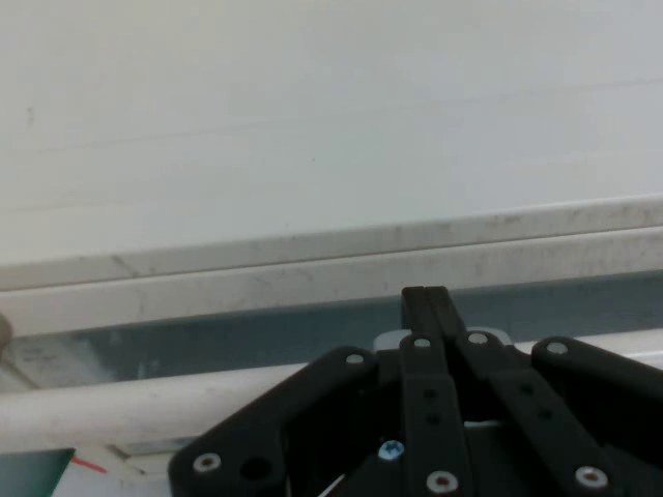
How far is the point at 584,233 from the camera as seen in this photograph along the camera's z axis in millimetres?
223

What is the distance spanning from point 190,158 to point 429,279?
10.2 centimetres

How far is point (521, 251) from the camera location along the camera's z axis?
0.226 meters

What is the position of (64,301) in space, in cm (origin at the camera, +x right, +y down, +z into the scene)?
(-9.9, 2.0, 23.4)

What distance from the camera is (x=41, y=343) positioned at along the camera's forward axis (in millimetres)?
274

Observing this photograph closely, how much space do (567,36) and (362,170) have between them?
4.40 inches

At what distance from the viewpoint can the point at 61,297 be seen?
233mm

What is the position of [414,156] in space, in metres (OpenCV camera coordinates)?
(0.031, -0.034, 0.232)

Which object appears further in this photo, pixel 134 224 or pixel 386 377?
pixel 134 224

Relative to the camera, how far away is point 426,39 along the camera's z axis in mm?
272

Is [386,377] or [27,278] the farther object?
[27,278]

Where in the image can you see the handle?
[125, 405]

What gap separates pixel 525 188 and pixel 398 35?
0.100 m

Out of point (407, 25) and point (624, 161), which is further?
point (407, 25)

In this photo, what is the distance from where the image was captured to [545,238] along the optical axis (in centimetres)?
22.3

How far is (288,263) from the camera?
22.6cm

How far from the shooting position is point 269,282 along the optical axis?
23.2cm

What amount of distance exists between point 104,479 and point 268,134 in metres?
0.357
